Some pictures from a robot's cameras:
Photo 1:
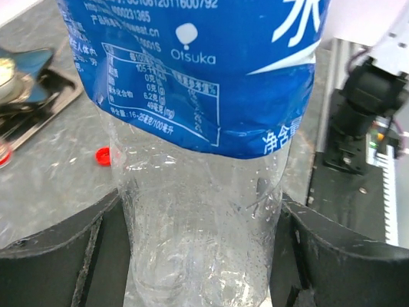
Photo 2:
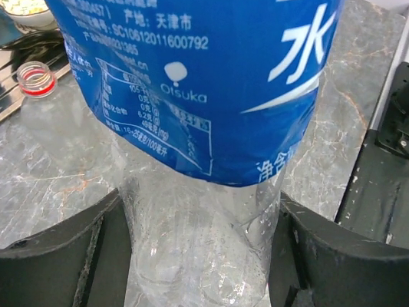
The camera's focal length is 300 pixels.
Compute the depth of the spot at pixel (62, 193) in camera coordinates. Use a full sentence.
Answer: In this image, the depth of the spot at pixel (62, 193) is roughly 37.0cm.
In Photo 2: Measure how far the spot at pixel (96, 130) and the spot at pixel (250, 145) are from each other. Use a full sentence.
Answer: The vector from the spot at pixel (96, 130) to the spot at pixel (250, 145) has a length of 38.4cm.
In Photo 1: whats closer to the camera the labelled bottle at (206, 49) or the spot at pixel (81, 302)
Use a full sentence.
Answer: In the depth comparison of the labelled bottle at (206, 49) and the spot at pixel (81, 302), the closer one is the labelled bottle at (206, 49).
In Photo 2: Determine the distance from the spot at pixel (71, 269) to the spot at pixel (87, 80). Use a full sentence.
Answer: Going straight from the spot at pixel (71, 269) to the spot at pixel (87, 80) covers 4.7cm.
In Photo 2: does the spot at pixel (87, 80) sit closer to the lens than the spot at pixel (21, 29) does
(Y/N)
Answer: Y
